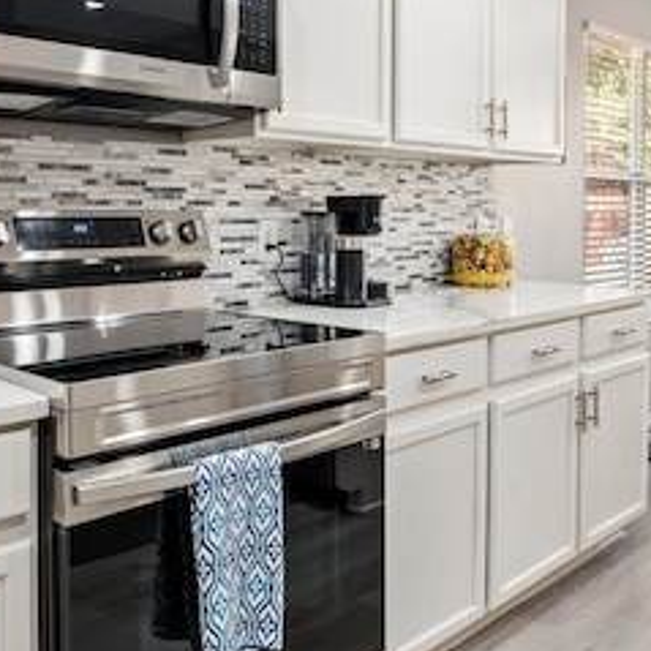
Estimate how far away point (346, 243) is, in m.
2.615
